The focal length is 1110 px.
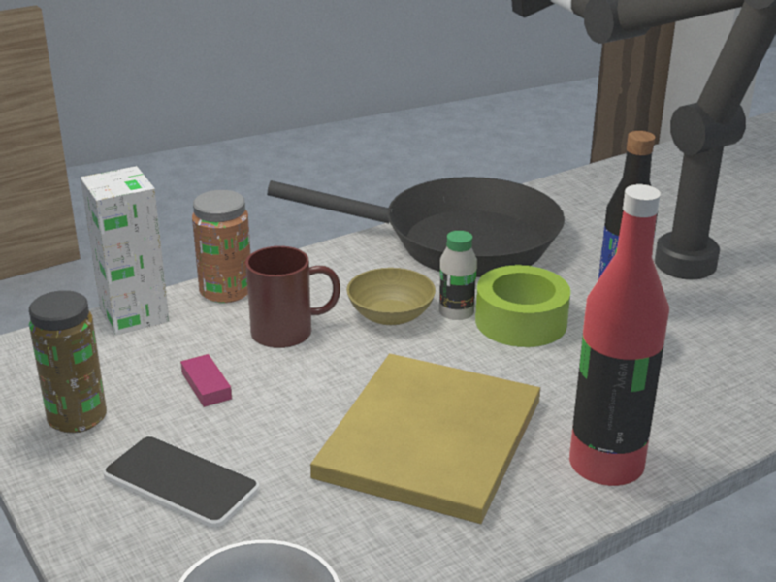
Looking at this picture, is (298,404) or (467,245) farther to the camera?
(467,245)

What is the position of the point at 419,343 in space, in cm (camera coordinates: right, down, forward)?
(3.7, 6.2, 131.0)

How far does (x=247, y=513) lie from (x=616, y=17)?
2.663ft

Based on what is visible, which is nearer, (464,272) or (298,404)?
(298,404)

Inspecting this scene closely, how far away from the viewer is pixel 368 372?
1258 mm

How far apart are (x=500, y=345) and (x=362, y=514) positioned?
33.2 centimetres

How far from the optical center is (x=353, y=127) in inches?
160.91

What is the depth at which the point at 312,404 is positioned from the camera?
1207mm

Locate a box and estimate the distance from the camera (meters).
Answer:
(126, 249), 1.277 meters

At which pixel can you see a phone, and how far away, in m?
[181, 481], 1.083 m

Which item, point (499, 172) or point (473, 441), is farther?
point (499, 172)

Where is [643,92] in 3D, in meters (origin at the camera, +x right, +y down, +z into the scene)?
(0.663, -0.515, 2.881)

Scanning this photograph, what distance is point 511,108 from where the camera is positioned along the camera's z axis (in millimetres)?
4262

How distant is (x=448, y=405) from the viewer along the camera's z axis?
1.171 m

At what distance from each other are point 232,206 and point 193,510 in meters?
0.421

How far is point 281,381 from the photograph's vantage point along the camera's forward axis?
124.3cm

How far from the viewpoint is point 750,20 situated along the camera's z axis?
4.079ft

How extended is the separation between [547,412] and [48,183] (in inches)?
86.93

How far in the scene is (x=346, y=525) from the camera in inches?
41.05
